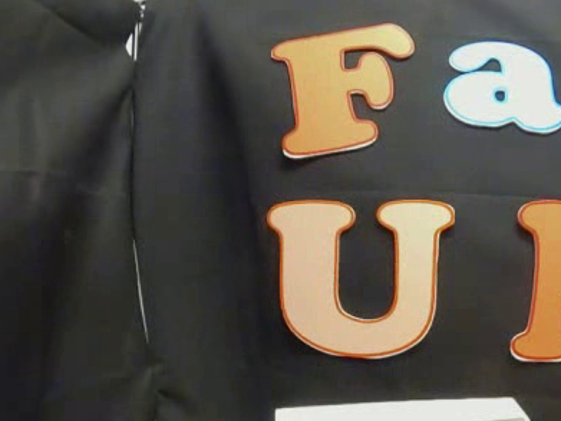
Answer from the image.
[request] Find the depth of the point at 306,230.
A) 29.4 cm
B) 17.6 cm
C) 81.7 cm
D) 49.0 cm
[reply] C
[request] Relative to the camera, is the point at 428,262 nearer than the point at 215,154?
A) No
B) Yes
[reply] B
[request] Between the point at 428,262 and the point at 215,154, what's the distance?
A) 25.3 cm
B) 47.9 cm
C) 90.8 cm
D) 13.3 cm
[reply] B
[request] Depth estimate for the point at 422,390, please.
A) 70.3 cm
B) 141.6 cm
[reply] A
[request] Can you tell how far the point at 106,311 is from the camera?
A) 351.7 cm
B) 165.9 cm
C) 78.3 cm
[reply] C
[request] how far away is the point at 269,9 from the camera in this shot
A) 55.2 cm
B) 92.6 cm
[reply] B
